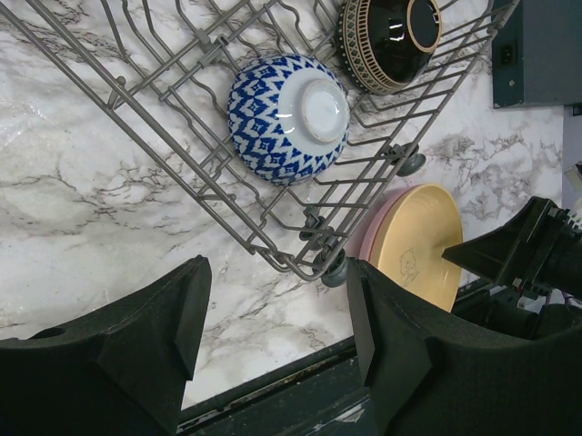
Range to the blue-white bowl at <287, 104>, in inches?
~10.6 in
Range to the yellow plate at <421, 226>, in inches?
~17.2 in
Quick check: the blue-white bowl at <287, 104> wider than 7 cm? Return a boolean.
true
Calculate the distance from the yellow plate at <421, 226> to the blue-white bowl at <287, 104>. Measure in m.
~0.251 m
